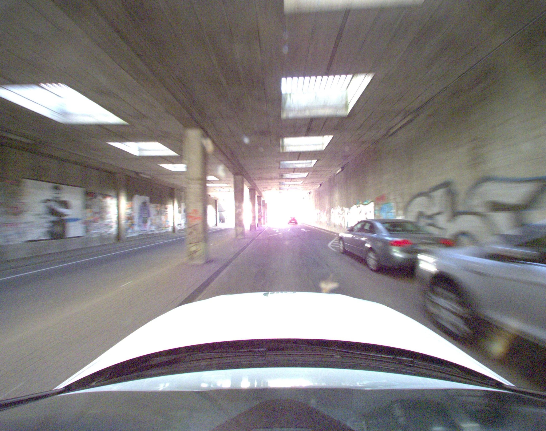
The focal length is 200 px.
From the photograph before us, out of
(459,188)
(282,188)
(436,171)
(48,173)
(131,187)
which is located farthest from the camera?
(282,188)

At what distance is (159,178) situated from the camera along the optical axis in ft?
58.6

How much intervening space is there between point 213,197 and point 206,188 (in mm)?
27430

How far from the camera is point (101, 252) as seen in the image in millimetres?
10452

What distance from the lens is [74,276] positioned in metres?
5.68

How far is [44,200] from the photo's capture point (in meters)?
9.43

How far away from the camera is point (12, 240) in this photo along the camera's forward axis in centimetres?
821

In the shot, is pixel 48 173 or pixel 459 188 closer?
pixel 459 188

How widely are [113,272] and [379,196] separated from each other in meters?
10.7

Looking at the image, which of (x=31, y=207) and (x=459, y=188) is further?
(x=31, y=207)

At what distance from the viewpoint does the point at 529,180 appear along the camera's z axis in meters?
3.88

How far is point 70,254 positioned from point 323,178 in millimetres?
17824

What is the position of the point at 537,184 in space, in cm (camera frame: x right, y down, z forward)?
(480, -55, 376)

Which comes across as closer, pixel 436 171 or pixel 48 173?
pixel 436 171

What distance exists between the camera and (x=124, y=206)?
1393 cm

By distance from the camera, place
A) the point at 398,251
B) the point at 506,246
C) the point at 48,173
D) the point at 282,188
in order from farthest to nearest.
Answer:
1. the point at 282,188
2. the point at 48,173
3. the point at 398,251
4. the point at 506,246

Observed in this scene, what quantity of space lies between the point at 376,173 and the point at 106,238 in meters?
16.0

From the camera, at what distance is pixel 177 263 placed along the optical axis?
6343 millimetres

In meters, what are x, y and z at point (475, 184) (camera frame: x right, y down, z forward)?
(4.82, -0.72, 4.96)

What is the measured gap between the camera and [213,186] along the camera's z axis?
2237 cm

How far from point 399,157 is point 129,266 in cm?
1049

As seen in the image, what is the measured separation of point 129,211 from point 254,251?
11.4 m

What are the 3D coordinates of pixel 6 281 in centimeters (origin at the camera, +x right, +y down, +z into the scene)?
(-730, 178, 551)
